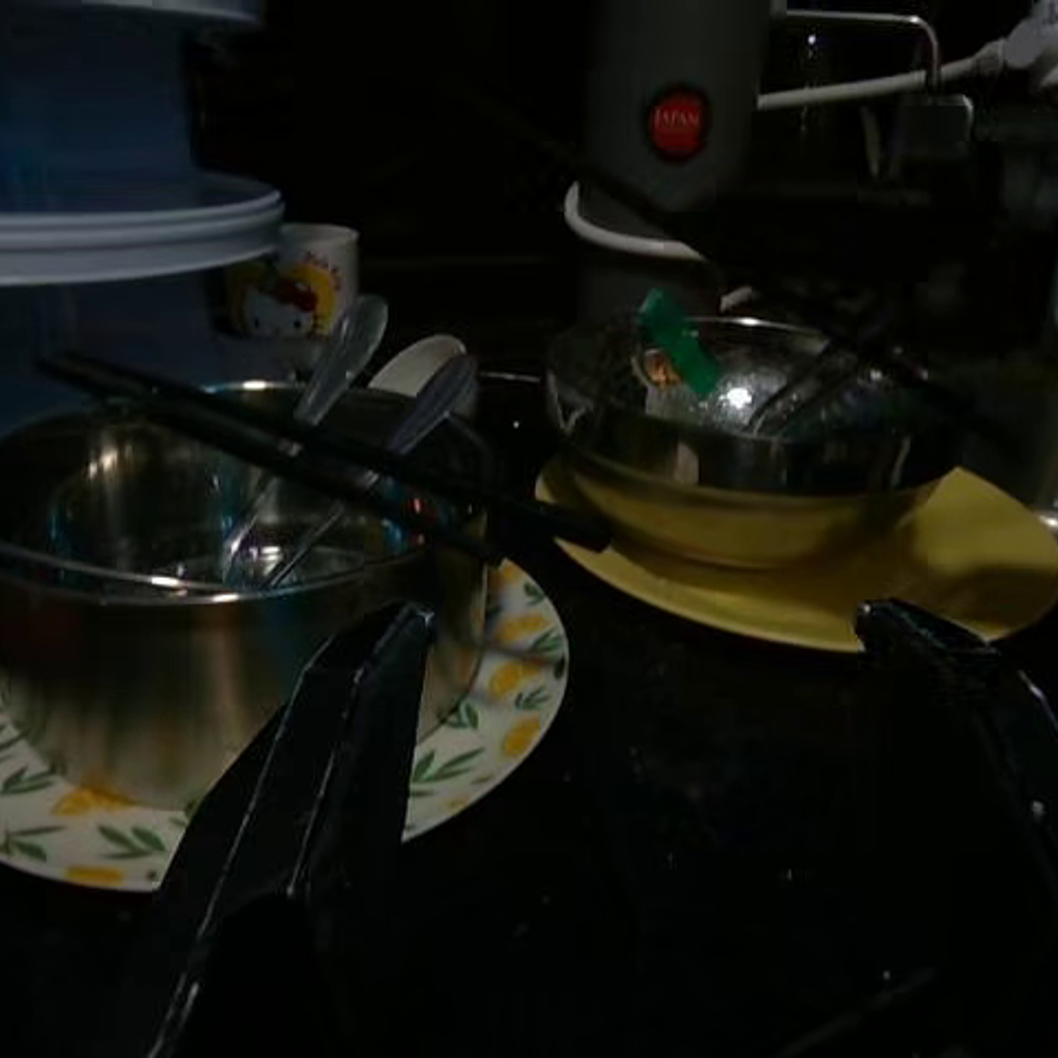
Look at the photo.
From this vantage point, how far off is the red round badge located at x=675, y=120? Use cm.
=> 57.5 centimetres
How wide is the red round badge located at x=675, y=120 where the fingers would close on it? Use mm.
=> 38 millimetres
